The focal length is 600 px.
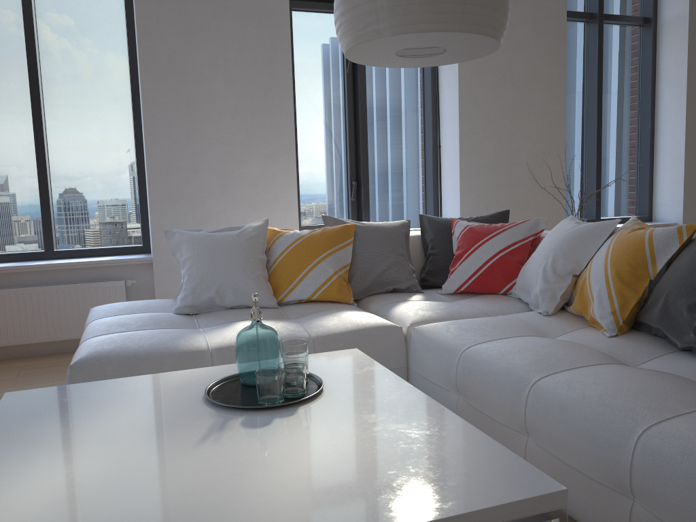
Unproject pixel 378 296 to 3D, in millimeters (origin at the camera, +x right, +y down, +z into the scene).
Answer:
(163, 188, 3172)

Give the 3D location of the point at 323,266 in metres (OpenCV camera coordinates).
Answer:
(-0.12, 0.03, 3.05)

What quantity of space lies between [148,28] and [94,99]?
71 centimetres

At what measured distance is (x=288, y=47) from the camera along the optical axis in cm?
413

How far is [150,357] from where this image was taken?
226 cm

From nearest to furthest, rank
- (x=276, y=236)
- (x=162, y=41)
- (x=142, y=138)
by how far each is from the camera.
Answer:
(x=276, y=236)
(x=162, y=41)
(x=142, y=138)

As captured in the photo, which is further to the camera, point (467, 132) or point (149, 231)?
point (467, 132)

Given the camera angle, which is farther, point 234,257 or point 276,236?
point 276,236

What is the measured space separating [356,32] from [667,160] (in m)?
4.70

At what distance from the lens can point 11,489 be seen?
45.6 inches

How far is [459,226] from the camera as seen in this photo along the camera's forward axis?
3348mm

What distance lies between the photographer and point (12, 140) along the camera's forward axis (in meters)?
4.04

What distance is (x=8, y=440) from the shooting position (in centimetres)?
139

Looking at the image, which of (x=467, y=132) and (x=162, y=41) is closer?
(x=162, y=41)

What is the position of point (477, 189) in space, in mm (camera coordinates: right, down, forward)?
(1017, -558, 4735)

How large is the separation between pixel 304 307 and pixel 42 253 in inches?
84.8

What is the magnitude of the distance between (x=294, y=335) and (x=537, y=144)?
3233mm

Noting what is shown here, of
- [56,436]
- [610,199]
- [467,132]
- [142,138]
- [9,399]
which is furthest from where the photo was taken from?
[610,199]

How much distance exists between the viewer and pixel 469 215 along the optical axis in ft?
15.5

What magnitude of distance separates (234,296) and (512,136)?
288 cm

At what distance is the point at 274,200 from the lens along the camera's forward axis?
13.8 ft

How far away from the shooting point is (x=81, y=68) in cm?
413

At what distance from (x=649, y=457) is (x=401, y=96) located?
13.1ft
